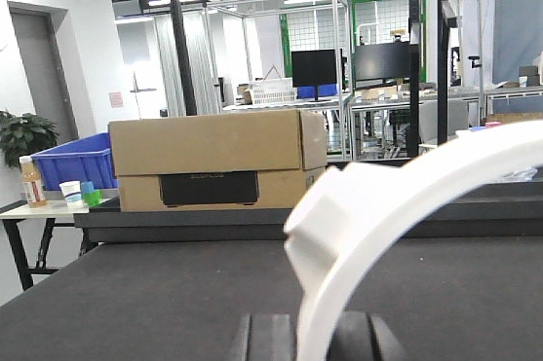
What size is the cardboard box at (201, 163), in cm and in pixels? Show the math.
Real size ≈ 49.3 cm
Edges: (115, 168), (325, 156)
Size in the image = √((325 − 115)² + (168 − 156)²) = 210 px
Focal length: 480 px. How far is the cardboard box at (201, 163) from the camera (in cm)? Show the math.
Distance from the camera = focal length × real size ÷ size in the image = 480 × 49.3 ÷ 210 = 112.7 cm
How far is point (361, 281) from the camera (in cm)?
83.6
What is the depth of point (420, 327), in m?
0.680
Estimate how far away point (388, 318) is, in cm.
71.2
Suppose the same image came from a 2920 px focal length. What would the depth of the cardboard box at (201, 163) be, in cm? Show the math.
Distance from the camera = focal length × real size ÷ size in the image = 2920 × 49.3 ÷ 210 = 685.5 cm
